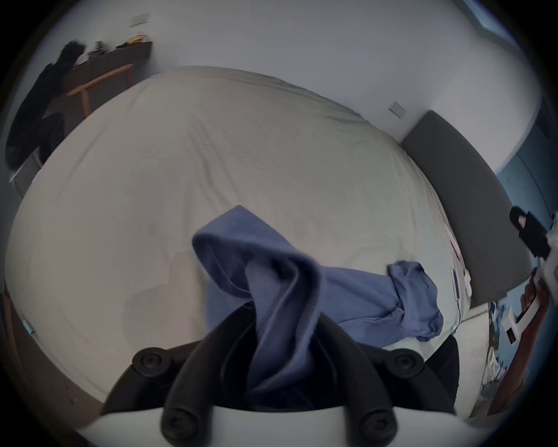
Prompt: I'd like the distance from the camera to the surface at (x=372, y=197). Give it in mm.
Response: 420 mm

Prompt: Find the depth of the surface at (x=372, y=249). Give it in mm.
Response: 316 mm

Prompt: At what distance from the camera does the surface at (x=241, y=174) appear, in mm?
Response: 296 mm

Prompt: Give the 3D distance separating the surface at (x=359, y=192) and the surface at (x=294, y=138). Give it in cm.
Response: 23.5 cm

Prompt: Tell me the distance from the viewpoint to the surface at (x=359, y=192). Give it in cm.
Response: 40.5 cm

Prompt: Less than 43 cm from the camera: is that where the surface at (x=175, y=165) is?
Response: yes

